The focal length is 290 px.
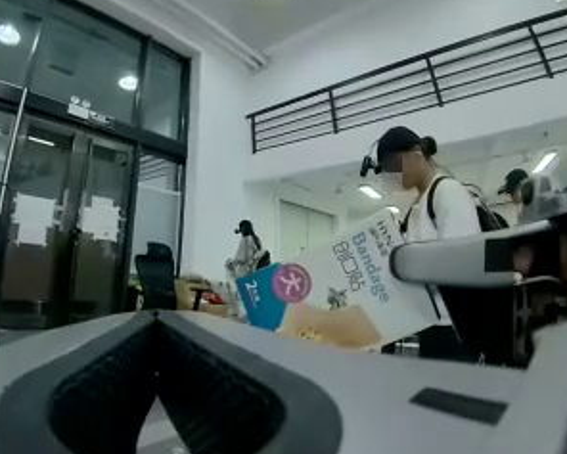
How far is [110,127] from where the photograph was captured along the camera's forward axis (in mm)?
2902

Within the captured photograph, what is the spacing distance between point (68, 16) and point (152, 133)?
2028mm

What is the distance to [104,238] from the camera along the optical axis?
2953mm

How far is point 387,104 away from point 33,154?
14.646 ft

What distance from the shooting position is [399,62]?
383.8 cm

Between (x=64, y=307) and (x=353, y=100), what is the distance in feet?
15.230

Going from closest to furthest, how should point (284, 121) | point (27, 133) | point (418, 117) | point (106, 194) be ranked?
1. point (27, 133)
2. point (106, 194)
3. point (418, 117)
4. point (284, 121)

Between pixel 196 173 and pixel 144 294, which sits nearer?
pixel 144 294

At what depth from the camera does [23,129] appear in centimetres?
200.7

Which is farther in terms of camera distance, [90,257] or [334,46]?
[334,46]

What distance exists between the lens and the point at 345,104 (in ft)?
13.906

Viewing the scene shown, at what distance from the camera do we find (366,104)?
4098mm

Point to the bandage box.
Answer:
[326, 282]

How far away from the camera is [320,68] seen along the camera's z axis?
446.2cm

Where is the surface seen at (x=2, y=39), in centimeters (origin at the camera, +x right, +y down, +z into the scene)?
(-284.9, -203.8, 166.8)

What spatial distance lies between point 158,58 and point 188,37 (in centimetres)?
61.9

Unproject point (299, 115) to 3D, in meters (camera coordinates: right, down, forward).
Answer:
(0.331, -1.720, 4.572)

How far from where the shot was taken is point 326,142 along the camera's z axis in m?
4.299
